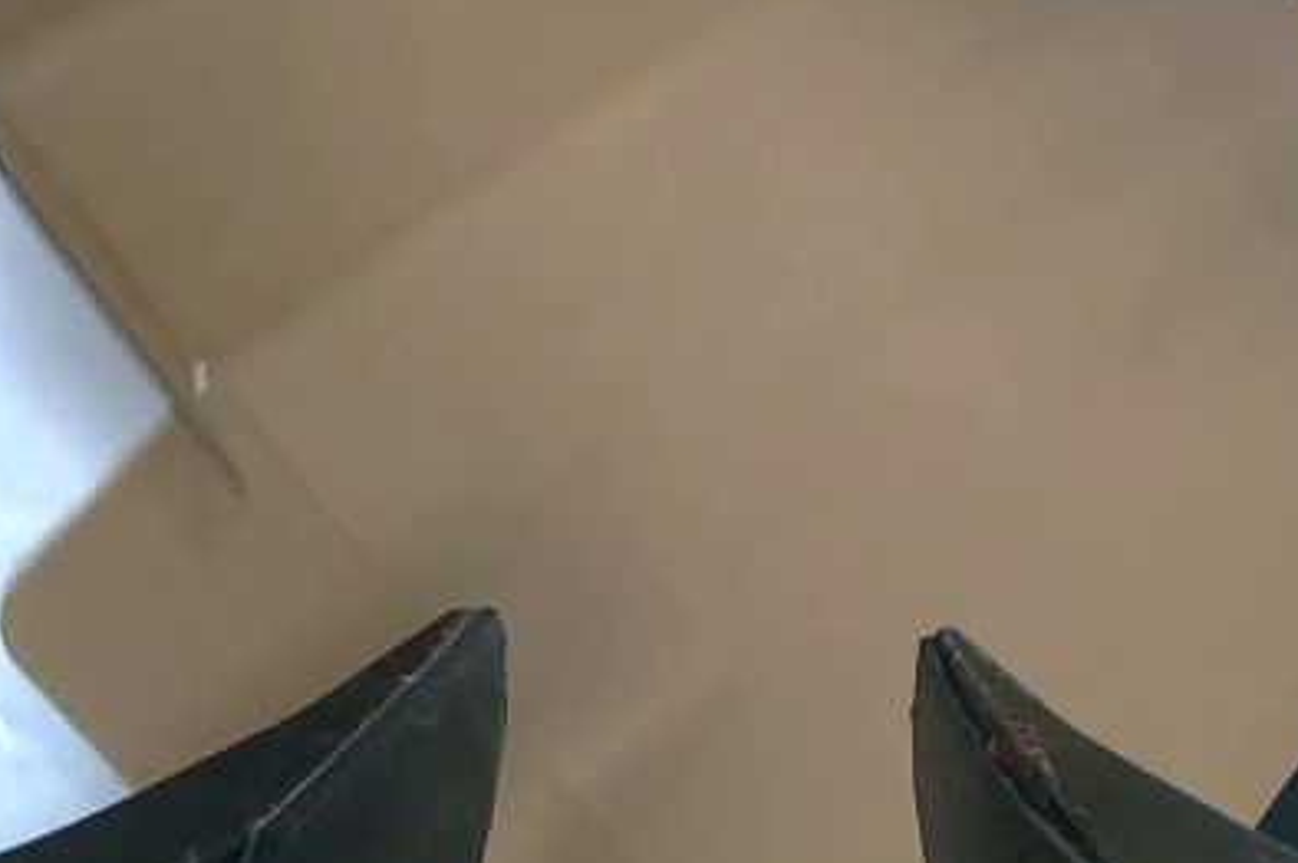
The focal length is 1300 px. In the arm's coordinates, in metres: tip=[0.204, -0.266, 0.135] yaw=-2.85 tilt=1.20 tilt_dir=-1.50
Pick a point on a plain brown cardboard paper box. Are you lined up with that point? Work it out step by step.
Plain brown cardboard paper box: at (736, 209)
Spot straight below the gripper: (426, 721)
Error right in the picture ≈ 0.062 m
Error up in the picture ≈ 0.121 m
Picture right, in the arm's axes = (cos(yaw), sin(yaw)) = (cos(-2.85), sin(-2.85)) = (-0.958, -0.287)
Picture up, in the arm's axes = (-sin(yaw), cos(yaw)) = (0.287, -0.958)
Move = error right * picture right + error up * picture up = 0.062 * (-0.958, -0.287) + 0.121 * (0.287, -0.958) = (-0.025, -0.134) m
Goal = tip + move = (0.204, -0.266) + (-0.025, -0.134) = (0.179, -0.400) m
Distance to move = sqrt((-0.025)^2 + (-0.134)^2) = 0.136 m
Lined up (within 0.02 m)? 0.136 >= 0.02, so no
